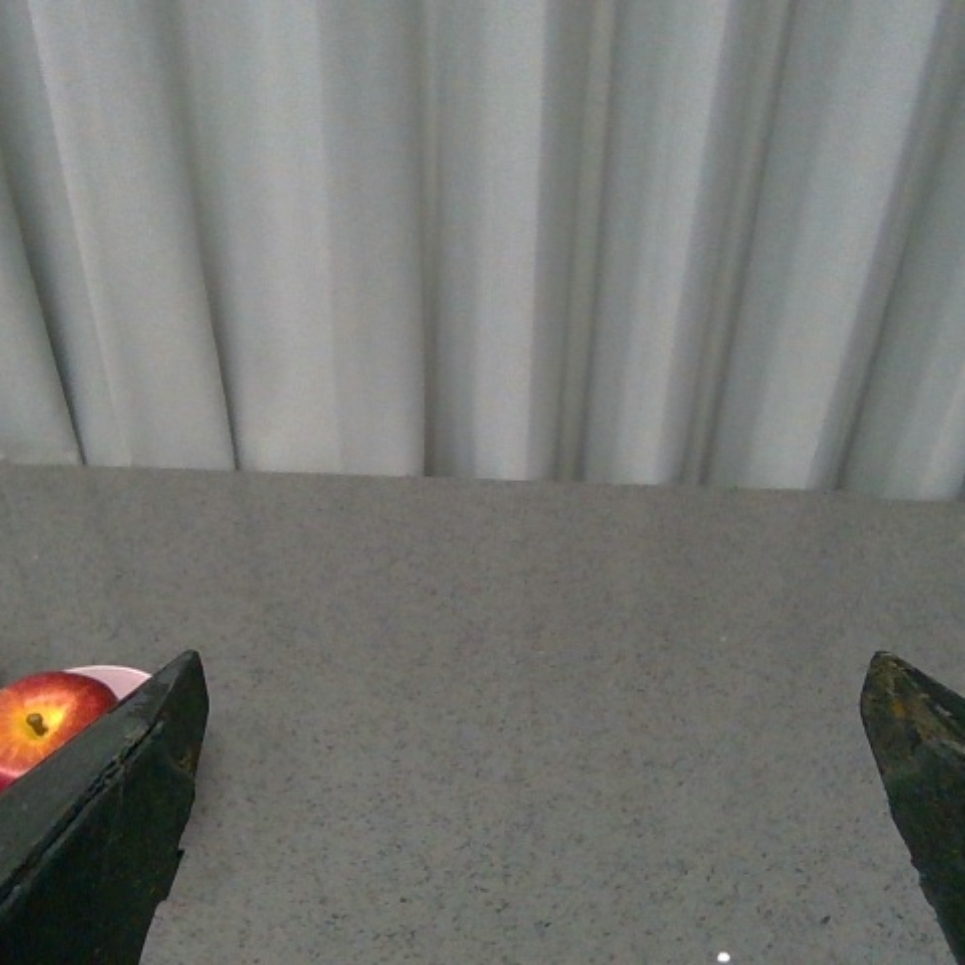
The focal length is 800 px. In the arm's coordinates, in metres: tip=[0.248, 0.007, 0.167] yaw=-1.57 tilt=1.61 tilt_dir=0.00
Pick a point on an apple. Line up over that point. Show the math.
Apple: at (33, 734)
Where the gripper would land: below the image
Error right in the image ≈ -0.201 m
Error up in the image ≈ 0.187 m
Image right, in the arm's axes = (cos(yaw), sin(yaw)) = (cos(-1.57), sin(-1.57)) = (0.001, -1.000)
Image up, in the arm's axes = (-sin(yaw), cos(yaw)) = (1.000, 0.001)
Move = error right × image right + error up × image up = -0.201 × (0.001, -1.000) + 0.187 × (1.000, 0.001) = (0.187, 0.201) m
New position = tip + move = (0.248, 0.007) + (0.187, 0.201) = (0.435, 0.208) m
Length of the move = √(0.187² + 0.201²) = 0.275 m
Lined up already (within 0.02 m)? 0.275 ≥ 0.02, so no
